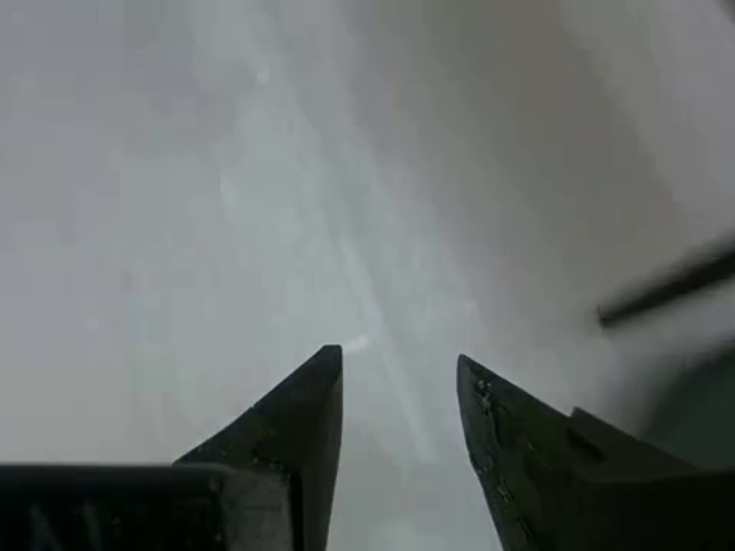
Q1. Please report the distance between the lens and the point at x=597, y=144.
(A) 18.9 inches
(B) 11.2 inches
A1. B

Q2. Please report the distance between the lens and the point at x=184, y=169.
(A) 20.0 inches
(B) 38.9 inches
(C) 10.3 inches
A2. C

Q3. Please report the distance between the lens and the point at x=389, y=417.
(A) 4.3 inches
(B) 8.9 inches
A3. B

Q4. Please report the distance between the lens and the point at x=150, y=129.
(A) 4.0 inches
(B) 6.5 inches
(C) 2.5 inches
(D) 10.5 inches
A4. D

